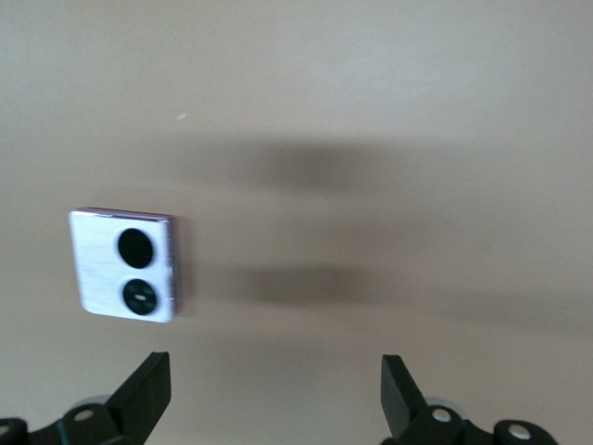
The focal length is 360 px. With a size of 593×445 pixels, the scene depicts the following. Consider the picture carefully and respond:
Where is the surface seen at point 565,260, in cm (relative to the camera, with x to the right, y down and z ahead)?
(17.9, 2.2, 23.9)

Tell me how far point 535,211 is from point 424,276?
0.082m

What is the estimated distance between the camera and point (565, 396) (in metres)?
0.269

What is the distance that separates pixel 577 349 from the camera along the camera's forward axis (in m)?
0.257

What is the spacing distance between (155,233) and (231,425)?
19.1 centimetres

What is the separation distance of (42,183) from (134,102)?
103 millimetres

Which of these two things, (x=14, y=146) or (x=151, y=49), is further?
(x=14, y=146)

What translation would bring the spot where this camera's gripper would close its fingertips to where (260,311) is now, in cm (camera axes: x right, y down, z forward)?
(-2.0, 0.4, 11.7)

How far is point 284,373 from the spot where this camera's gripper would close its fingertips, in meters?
0.145

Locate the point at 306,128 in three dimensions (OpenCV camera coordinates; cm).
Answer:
(0.4, -6.4, 23.5)

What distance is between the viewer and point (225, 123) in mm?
241

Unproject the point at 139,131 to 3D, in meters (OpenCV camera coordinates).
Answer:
(-0.112, -0.067, 0.250)

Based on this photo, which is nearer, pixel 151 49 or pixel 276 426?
pixel 151 49

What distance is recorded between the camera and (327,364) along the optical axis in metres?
0.288

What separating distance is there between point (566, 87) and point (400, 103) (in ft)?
0.310

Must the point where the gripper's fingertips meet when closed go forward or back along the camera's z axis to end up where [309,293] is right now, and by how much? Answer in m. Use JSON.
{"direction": "forward", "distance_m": 0.107}

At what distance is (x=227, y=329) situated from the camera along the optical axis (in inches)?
11.46

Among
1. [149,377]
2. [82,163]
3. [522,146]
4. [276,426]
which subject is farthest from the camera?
[276,426]

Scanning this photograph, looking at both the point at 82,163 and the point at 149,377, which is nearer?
the point at 149,377

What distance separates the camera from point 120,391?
0.118 m

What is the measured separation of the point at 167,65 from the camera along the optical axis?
0.234 metres

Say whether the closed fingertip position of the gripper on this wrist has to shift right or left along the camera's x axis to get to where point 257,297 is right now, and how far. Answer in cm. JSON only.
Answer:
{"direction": "left", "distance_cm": 2.2}

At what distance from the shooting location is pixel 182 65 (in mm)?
233

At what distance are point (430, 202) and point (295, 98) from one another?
11.2 cm

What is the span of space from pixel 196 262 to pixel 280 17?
0.590 ft

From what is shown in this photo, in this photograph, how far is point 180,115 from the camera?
9.58 inches

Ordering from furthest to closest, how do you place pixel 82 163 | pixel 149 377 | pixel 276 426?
pixel 276 426
pixel 82 163
pixel 149 377
